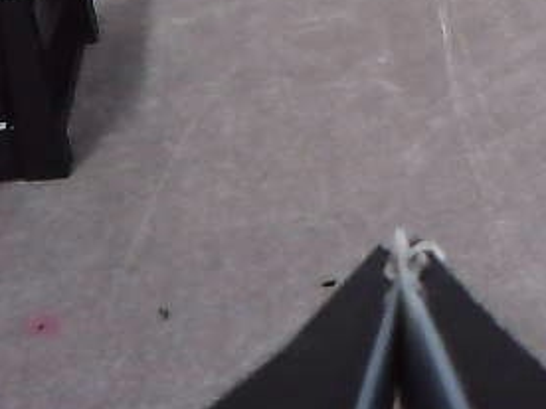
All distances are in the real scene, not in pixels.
Between the spot at pixel (x=523, y=325) and the spot at pixel (x=349, y=2), what's the distance? No need to be exact.
About 23cm.
Give me the range from the camera to the spot at pixel (x=40, y=99). No need to be exact.
About 34cm.
In this picture, how far from the camera is the spot at pixel (x=40, y=131)? No need to be exact.
About 34cm.
Does the spot at pixel (x=131, y=91) fall at a range of less than 88cm from the camera?
Yes.
